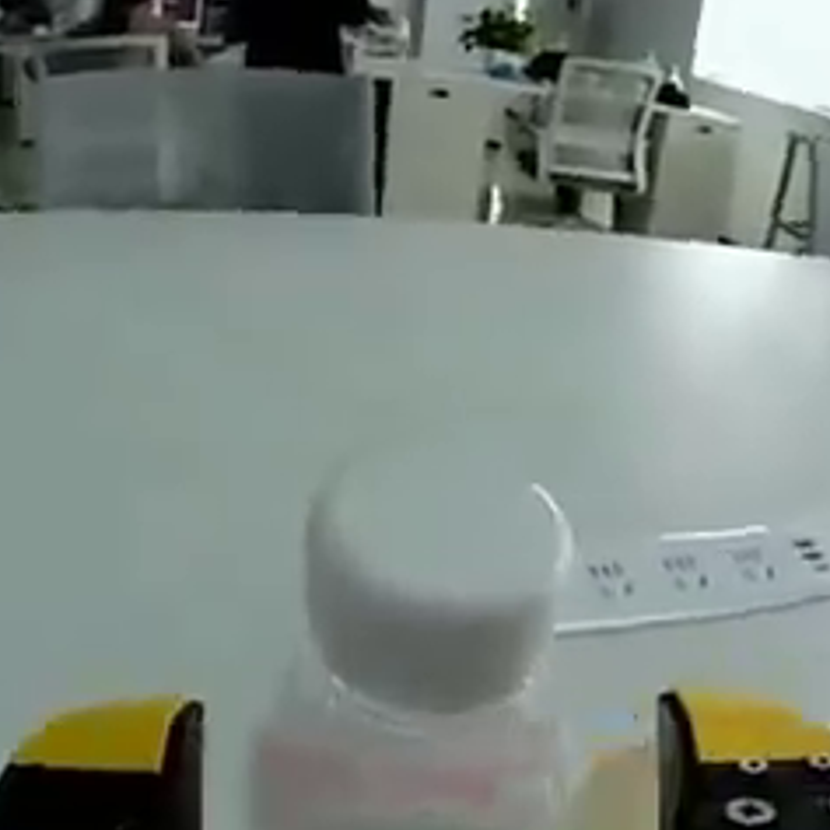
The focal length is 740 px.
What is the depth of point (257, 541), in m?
0.33
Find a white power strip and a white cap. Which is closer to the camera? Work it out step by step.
White power strip: at (754, 569), depth ≈ 35.0 cm
White cap: at (436, 544), depth ≈ 8.2 cm
Depths: 8.2 < 35.0
Closer to the camera: white cap
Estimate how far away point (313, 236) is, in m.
0.74
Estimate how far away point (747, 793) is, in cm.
7.1
